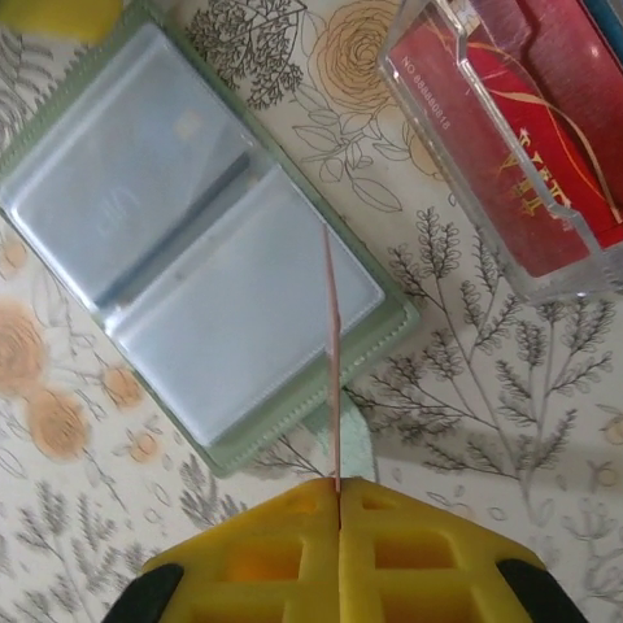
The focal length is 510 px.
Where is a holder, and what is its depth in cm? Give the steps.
Position in the image: (187, 247)
Endpoints: (60, 84), (323, 400)
Span in the image = sqrt((323 - 60)^2 + (400 - 84)^2) = 411 px
Actual span ≈ 16.1 cm
Depth = focal length * actual span / span in the image = 510 * 16.1 / 411 = 20.0 cm
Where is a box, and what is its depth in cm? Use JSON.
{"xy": [621, 261], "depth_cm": 14.7}
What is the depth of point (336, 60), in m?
0.182
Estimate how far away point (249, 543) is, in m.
0.071
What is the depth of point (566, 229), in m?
0.151
